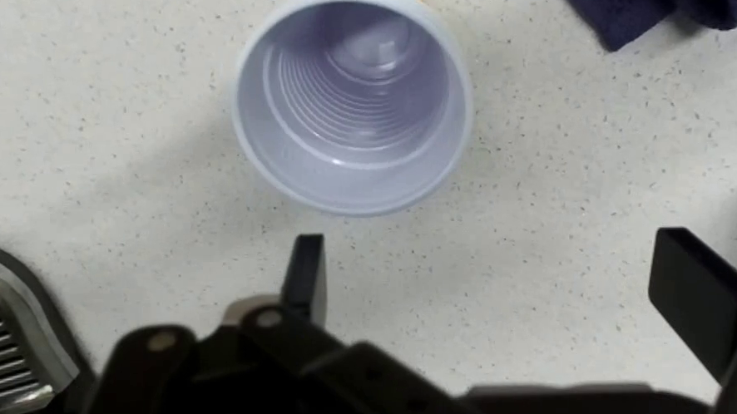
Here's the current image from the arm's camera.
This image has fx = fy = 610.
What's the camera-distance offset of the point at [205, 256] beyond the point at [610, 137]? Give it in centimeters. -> 6.2 centimeters
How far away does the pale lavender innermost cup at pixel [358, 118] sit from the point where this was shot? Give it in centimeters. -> 30.4 centimeters
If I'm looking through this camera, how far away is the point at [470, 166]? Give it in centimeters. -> 38.5 centimeters
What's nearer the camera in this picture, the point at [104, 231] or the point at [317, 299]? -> the point at [317, 299]
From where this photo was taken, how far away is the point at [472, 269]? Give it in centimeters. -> 41.8 centimeters
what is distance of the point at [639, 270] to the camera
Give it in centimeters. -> 40.8 centimeters
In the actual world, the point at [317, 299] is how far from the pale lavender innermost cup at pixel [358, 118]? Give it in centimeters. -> 18.2 centimeters
